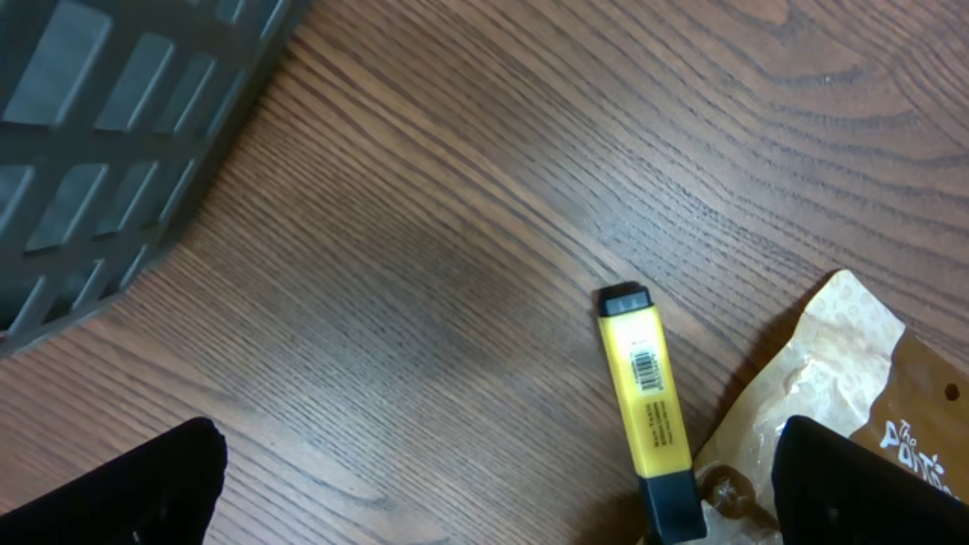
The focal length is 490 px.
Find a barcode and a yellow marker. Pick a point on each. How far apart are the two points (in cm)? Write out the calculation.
Barcode: at (644, 358), depth ~ 21.0 cm
Yellow marker: at (630, 326), depth ~ 20.9 cm
Difference in the image plane ~ 1.5 cm
Depth difference = 21.0 - 20.9 = 0.1 cm
Total distance = sqrt(difference in the image plane**2 + depth difference**2) = sqrt(1.5**2 + 0.1**2) = 1.5 cm
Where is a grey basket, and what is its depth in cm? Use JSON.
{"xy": [137, 74], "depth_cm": 11.6}
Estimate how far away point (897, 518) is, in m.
0.066
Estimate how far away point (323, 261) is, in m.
0.223
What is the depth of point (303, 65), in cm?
20.7
